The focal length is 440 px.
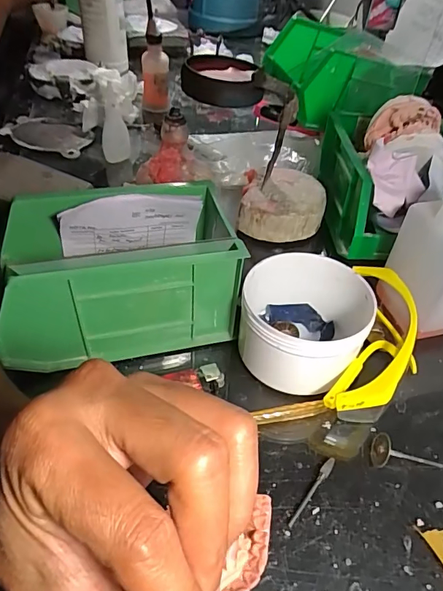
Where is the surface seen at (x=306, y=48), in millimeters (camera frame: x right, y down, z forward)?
(98, -280, 507)

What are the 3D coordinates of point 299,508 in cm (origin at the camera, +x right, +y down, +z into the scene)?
(4.7, 12.7, 25.4)

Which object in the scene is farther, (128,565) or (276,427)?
(276,427)

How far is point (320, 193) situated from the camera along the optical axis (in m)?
0.45

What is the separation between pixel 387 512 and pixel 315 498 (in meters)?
0.04

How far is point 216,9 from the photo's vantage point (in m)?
0.96

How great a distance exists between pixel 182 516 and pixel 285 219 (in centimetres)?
33.5

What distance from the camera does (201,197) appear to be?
13.25 inches

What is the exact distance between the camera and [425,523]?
0.25 metres

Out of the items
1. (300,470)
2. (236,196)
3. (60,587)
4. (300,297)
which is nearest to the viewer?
(60,587)

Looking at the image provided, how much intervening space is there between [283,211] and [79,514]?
1.137 feet

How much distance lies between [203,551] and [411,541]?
0.590ft

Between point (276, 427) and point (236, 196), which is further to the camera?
point (236, 196)

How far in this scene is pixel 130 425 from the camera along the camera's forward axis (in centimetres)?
13.4

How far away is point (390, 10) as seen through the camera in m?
0.41

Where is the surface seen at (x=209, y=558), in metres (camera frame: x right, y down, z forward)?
(-0.004, 0.078, 0.127)

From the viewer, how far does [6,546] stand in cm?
13.9

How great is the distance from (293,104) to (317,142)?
0.360 feet

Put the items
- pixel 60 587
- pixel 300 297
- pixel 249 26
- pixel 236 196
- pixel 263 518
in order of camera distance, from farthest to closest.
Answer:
pixel 249 26, pixel 236 196, pixel 300 297, pixel 263 518, pixel 60 587

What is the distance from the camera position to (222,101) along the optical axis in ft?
1.26

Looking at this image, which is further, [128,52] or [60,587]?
[128,52]

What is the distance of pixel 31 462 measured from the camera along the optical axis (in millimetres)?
122

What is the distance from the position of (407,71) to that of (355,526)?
0.46 meters
